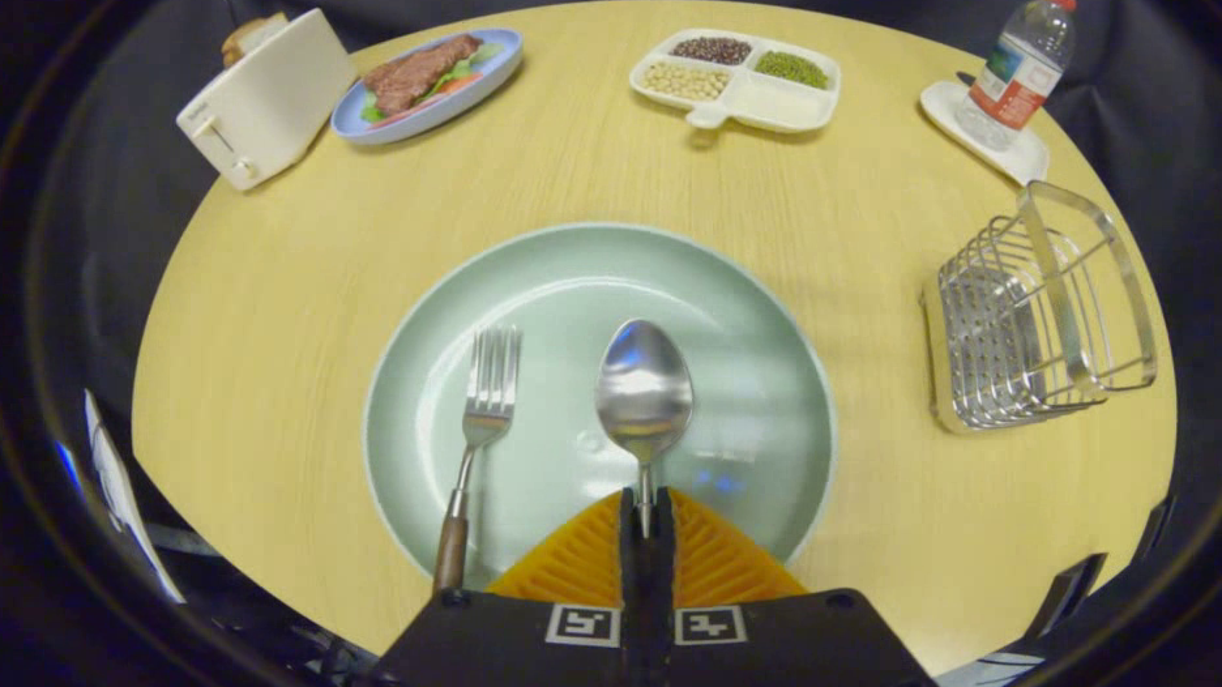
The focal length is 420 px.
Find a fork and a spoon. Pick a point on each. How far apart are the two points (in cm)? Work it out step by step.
Fork: at (478, 430), depth ≈ 16.6 cm
Spoon: at (642, 396), depth ≈ 16.3 cm
Offset across the image ≈ 7.6 cm
Depth offset = 16.6 − 16.3 = 0.3 cm
Total distance = √(offset across the image² + depth offset²) = √(7.6² + 0.3²) = 7.6 cm
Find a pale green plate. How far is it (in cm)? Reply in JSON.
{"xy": [753, 319], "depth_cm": 18.2}
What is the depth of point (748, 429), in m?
0.17
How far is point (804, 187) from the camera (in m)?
0.24
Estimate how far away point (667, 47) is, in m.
0.31
